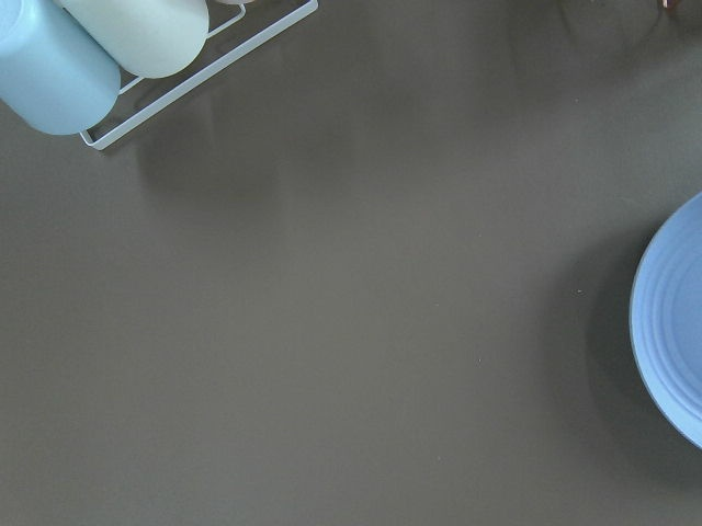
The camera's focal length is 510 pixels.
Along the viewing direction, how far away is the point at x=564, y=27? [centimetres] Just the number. 39.6
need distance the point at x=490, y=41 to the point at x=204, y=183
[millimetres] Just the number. 252
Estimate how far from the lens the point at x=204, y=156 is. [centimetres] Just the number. 41.0
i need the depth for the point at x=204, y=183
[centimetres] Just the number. 40.9
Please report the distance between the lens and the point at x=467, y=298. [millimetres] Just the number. 396
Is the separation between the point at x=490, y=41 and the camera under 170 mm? no
